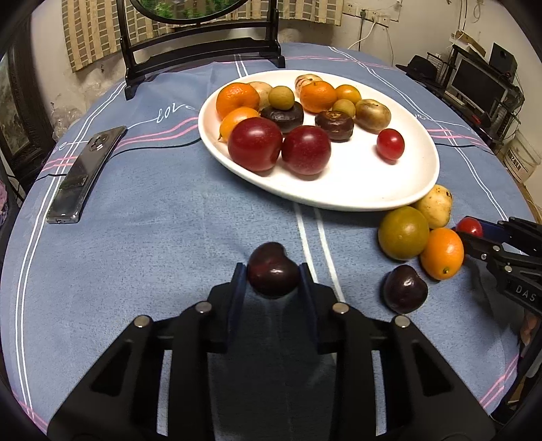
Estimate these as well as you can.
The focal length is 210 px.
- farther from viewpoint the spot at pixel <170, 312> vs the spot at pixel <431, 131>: the spot at pixel <431, 131>
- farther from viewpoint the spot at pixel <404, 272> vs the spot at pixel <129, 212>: the spot at pixel <129, 212>
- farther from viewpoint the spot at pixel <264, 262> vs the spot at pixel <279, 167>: the spot at pixel <279, 167>
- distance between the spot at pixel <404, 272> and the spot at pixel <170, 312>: 15 cm
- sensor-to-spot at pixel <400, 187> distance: 16 cm
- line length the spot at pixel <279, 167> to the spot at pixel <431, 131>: 28 cm
